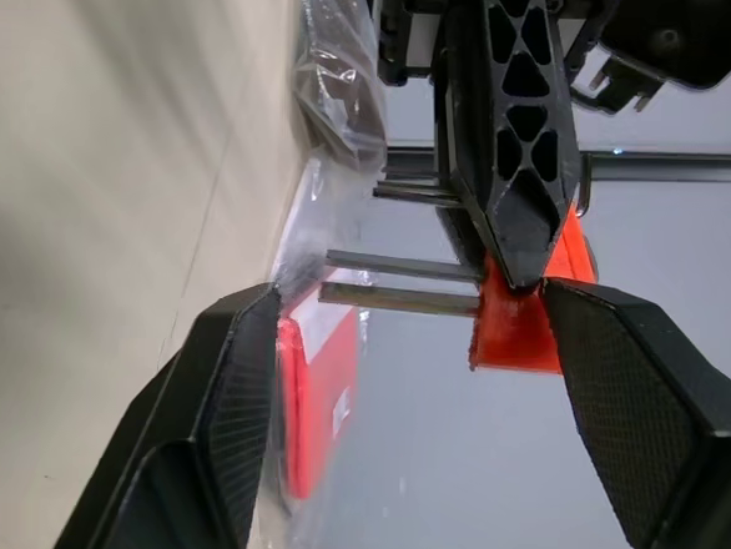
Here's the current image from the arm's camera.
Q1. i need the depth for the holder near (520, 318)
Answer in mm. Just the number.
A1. 110

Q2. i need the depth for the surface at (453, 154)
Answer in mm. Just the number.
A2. 116

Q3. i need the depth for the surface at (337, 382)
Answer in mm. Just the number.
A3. 502

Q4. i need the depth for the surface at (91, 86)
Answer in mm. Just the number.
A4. 215

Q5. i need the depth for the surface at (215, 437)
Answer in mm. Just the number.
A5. 63

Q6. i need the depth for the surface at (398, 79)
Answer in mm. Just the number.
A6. 153

